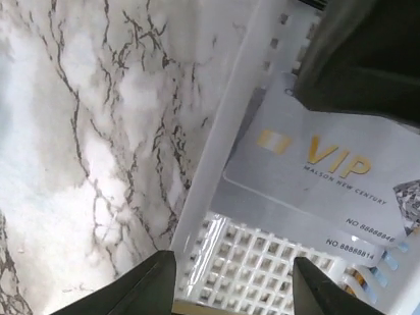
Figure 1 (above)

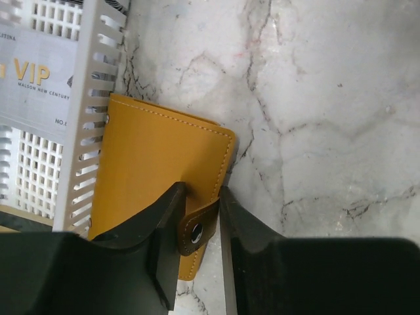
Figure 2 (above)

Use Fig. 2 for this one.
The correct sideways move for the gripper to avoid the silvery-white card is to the right.
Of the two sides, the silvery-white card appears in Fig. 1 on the right.
